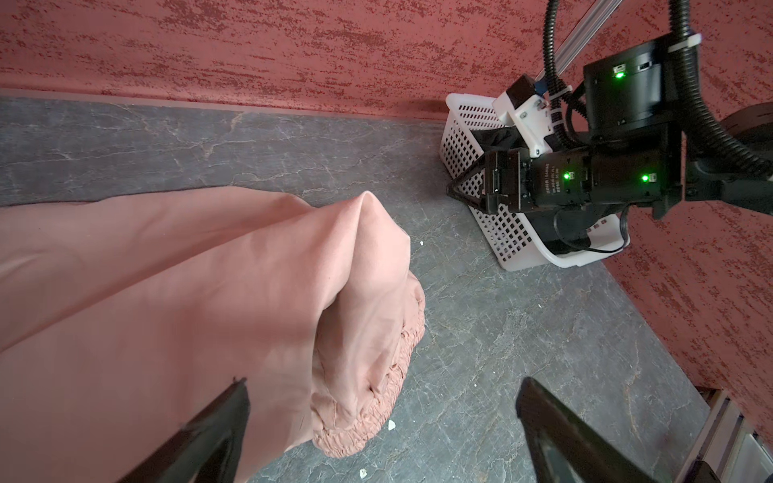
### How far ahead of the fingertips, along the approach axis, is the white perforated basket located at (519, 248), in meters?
That'd be 0.318 meters.

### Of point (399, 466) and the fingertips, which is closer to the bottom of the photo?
Point (399, 466) is closer to the bottom edge than the fingertips.

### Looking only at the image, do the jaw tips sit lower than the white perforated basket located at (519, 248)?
Yes.

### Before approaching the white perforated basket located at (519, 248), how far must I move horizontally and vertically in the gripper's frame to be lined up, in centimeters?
Go 22.2 centimeters to the right and 11.9 centimeters down.

